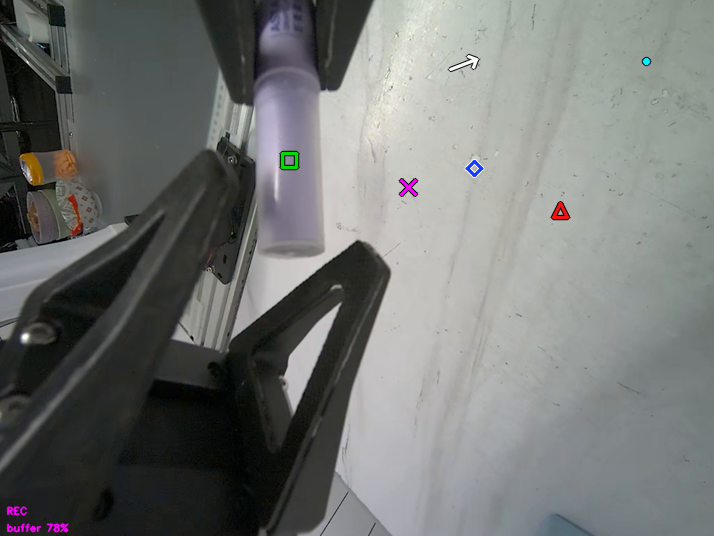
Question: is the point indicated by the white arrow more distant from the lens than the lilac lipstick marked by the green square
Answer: yes

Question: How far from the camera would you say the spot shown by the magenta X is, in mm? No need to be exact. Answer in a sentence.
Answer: In this image, the depth of the spot shown by the magenta X is roughly 323 mm.

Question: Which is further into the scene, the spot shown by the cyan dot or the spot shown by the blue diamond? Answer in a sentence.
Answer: From the camera's viewpoint, the farther of the spot shown by the cyan dot and the spot shown by the blue diamond is the spot shown by the blue diamond.

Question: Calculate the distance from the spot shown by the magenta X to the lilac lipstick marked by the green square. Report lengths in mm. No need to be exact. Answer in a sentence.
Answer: The lilac lipstick marked by the green square lies at a distance from the spot shown by the magenta X of about 256 mm.

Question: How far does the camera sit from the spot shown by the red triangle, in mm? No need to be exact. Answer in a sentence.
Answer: The camera sees the spot shown by the red triangle at a depth of 271 mm.

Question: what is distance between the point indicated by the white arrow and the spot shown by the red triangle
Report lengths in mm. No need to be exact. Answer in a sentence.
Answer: distance from the point indicated by the white arrow to the spot shown by the red triangle is roughly 120 mm

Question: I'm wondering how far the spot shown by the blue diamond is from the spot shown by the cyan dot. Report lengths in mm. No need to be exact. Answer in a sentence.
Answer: The real-world distance between the spot shown by the cyan dot and the spot shown by the blue diamond is approximately 105 mm.

